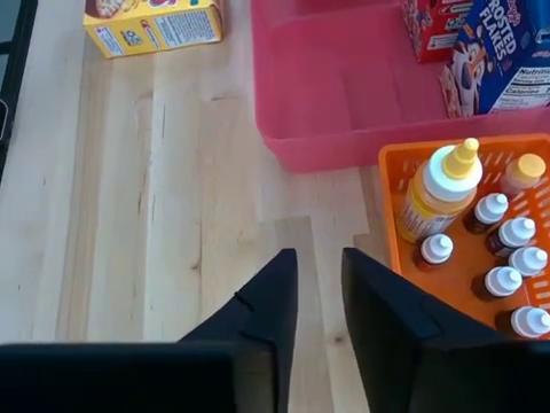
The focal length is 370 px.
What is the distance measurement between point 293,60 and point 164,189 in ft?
0.552

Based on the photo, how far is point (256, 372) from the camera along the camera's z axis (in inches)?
1.79

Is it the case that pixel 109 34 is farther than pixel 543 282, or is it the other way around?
pixel 109 34

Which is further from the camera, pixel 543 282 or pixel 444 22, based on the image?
pixel 444 22

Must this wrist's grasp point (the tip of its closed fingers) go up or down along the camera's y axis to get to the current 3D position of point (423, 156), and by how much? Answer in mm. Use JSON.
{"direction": "up", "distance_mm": 51}

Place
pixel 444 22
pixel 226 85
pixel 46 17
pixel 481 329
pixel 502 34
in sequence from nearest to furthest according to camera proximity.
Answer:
1. pixel 481 329
2. pixel 502 34
3. pixel 444 22
4. pixel 226 85
5. pixel 46 17

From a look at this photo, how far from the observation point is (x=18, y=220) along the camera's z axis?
1.078 ft

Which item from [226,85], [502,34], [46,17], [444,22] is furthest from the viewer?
[46,17]

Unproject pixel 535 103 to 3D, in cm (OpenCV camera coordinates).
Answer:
(16.5, -6.5, 22.6)

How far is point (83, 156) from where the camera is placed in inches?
13.48

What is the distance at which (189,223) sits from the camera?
1.002 ft

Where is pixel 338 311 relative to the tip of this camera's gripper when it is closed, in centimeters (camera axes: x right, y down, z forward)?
(3.0, 5.7, 15.6)

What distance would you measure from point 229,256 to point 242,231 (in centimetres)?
2.2

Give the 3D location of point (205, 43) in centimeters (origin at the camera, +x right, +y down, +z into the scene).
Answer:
(-6.8, -16.1, 36.8)

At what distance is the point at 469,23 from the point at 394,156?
110mm

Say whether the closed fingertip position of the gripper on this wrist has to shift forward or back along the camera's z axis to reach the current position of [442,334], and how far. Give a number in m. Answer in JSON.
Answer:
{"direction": "back", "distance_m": 0.050}

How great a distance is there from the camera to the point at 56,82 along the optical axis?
1.241ft

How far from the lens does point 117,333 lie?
0.283 meters

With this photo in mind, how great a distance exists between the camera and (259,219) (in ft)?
0.978

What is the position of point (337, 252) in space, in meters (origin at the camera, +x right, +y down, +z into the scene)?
(0.047, 0.035, 0.280)

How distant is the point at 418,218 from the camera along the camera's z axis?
0.734 feet

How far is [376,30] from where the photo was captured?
0.346 metres

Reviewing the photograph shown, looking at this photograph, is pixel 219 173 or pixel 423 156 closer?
pixel 423 156

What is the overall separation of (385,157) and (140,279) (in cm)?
20.5

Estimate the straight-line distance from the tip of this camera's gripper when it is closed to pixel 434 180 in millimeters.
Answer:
109

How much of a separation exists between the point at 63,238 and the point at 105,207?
42mm

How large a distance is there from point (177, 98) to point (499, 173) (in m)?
0.279
